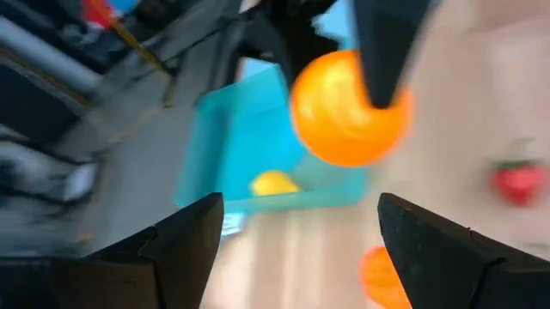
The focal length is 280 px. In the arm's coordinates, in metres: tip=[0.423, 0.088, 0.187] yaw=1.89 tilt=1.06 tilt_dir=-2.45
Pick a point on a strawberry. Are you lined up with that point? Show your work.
Strawberry: at (516, 176)
Where the gripper would land if lowered vertically: (409, 283)
Offset right in the image ≈ 0.099 m
Offset up in the image ≈ 0.059 m
Image right, in the arm's axes = (cos(yaw), sin(yaw)) = (cos(1.89), sin(1.89)) = (-0.314, 0.949)
Image up, in the arm's axes = (-sin(yaw), cos(yaw)) = (-0.949, -0.314)
Move = offset right × image right + offset up × image up = 0.099 × (-0.314, 0.949) + 0.059 × (-0.949, -0.314) = (-0.087, 0.075) m
Goal = tip + move = (0.423, 0.088) + (-0.087, 0.075) = (0.336, 0.163) m
Distance to move = √((-0.087)² + 0.075²) = 0.115 m
Lined up (within 0.02 m)? 0.115 ≥ 0.02, so no
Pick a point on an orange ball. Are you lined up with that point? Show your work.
Orange ball: at (348, 131)
Where the gripper would land if lowered vertically: (409, 283)
Offset right in the image ≈ 0.024 m (measured parallel to the ground, though from here the point appears left of the landing spot)
Offset up in the image ≈ 0.024 m
Image right, in the arm's axes = (cos(yaw), sin(yaw)) = (cos(1.89), sin(1.89)) = (-0.314, 0.949)
Image up, in the arm's axes = (-sin(yaw), cos(yaw)) = (-0.949, -0.314)
Move = offset right × image right + offset up × image up = 0.024 × (-0.314, 0.949) + 0.024 × (-0.949, -0.314) = (-0.030, 0.015) m
Goal = tip + move = (0.423, 0.088) + (-0.030, 0.015) = (0.393, 0.103) m
Distance to move = √((-0.030)² + 0.015²) = 0.034 m
Lined up (within 0.02 m)? 0.034 ≥ 0.02, so no
